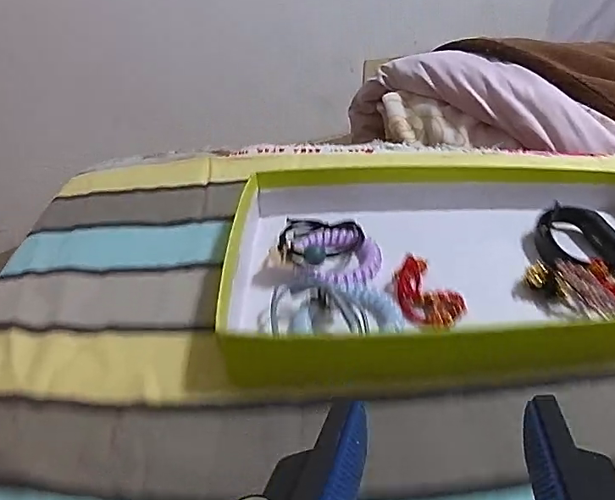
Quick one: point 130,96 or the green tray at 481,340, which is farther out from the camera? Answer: Point 130,96.
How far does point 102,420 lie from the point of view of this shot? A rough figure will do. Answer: 23 cm.
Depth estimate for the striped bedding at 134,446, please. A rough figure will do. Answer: 21 cm.
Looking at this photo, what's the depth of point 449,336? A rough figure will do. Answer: 22 cm.
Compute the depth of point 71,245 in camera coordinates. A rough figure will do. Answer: 35 cm.
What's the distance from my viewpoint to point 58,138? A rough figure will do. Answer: 112 cm.
